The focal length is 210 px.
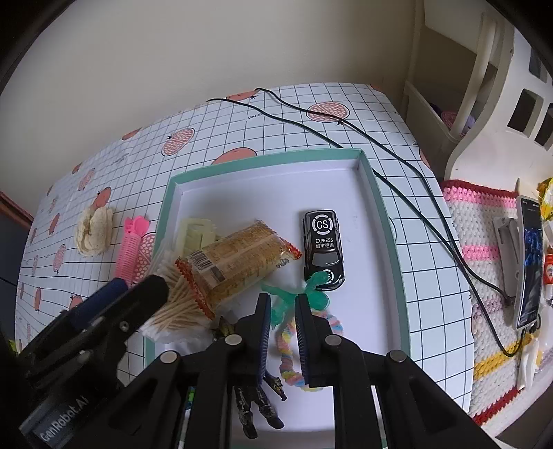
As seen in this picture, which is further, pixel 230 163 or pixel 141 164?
pixel 141 164

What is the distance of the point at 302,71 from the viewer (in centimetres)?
32.9

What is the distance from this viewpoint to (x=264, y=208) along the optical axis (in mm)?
225

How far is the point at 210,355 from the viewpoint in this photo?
0.069 meters

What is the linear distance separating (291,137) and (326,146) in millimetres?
51

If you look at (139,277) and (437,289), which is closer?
(437,289)

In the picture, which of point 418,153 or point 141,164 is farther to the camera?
point 141,164

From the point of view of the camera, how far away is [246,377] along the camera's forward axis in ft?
0.217

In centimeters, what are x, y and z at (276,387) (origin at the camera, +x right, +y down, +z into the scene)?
(-0.3, 12.1, 15.0)

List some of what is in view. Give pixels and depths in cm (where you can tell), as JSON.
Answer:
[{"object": "phone", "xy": [529, 263]}, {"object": "pastel bracelet", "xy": [294, 349]}, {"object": "orange snack packet", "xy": [238, 263], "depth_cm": 15.9}, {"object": "black toy car", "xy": [323, 249], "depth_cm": 16.8}]

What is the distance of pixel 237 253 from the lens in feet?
0.536

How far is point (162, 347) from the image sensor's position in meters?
0.177

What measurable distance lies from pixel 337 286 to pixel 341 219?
71 millimetres

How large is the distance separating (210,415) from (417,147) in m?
0.343

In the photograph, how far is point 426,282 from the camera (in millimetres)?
171

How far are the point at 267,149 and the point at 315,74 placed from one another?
25.3 centimetres

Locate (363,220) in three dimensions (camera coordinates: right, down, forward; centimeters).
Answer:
(8.4, -2.4, 20.4)

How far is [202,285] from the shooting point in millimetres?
142
